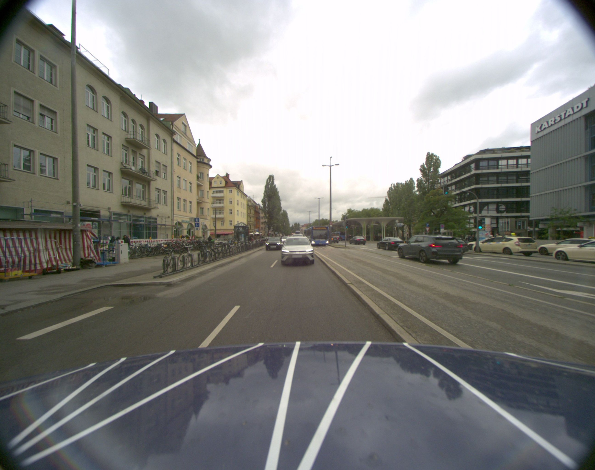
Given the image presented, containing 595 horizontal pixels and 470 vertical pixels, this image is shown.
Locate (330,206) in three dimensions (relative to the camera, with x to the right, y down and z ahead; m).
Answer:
(5.82, -5.62, 38.17)

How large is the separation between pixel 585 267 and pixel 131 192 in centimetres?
3975

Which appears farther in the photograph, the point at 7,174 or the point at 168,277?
the point at 7,174

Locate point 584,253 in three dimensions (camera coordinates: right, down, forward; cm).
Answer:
(1643, 91, 1202)

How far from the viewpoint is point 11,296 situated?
5.96 metres

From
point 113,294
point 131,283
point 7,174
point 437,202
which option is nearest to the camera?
point 113,294

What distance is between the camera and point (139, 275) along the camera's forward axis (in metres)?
9.31

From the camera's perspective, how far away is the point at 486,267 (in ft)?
36.5

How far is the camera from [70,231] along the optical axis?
9700 millimetres

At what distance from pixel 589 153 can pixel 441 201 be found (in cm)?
1708

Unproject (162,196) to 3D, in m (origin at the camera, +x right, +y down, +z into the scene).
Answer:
(-20.40, -6.12, 31.24)

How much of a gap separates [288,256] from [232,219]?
6229cm

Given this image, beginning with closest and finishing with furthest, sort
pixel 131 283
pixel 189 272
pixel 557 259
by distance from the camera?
1. pixel 131 283
2. pixel 189 272
3. pixel 557 259

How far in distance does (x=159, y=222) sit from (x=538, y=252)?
142 feet

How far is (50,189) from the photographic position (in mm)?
17099

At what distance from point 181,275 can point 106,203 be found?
20.9m

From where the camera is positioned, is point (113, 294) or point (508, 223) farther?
point (508, 223)

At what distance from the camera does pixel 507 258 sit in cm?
1512

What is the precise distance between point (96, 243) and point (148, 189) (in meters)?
20.2

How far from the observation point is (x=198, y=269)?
10.5 m

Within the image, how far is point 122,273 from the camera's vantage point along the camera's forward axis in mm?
9629

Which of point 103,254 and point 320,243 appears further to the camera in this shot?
point 320,243

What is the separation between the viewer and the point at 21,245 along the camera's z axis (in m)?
8.00
